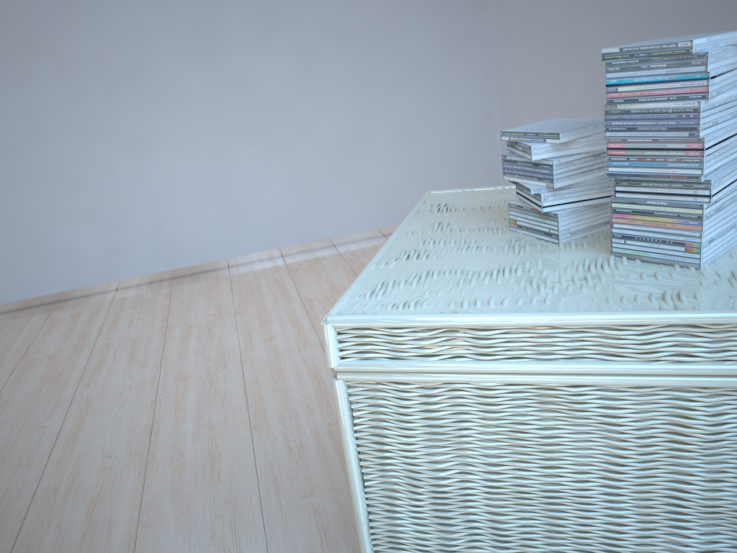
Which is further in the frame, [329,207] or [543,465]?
[329,207]

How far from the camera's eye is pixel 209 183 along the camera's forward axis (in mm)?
2816

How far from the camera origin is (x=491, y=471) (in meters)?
0.88

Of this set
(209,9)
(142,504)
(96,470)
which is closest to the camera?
(142,504)

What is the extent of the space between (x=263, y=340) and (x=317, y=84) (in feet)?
4.17

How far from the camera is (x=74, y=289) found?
111 inches

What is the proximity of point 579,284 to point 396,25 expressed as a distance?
7.40ft

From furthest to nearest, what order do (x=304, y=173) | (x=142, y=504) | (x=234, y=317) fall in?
(x=304, y=173) → (x=234, y=317) → (x=142, y=504)

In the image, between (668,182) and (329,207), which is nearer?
(668,182)

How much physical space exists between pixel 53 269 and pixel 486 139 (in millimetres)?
2055

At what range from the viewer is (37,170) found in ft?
8.65

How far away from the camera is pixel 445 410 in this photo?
87cm

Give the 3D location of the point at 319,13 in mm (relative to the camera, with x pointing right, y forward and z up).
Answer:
(-207, 2722, 1122)

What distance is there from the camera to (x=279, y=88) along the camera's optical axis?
2772 mm

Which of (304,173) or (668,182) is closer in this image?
(668,182)

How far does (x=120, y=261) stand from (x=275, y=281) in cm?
73

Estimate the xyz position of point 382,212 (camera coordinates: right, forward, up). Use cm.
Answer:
(7, 305, 30)

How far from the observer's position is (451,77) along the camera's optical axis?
294 cm

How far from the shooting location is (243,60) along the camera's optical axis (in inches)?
106

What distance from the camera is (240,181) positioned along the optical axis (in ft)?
9.34

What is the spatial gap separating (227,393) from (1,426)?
2.10 ft

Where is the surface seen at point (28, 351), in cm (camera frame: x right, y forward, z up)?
(-123, 230, -27)

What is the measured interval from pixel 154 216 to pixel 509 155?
2086 millimetres
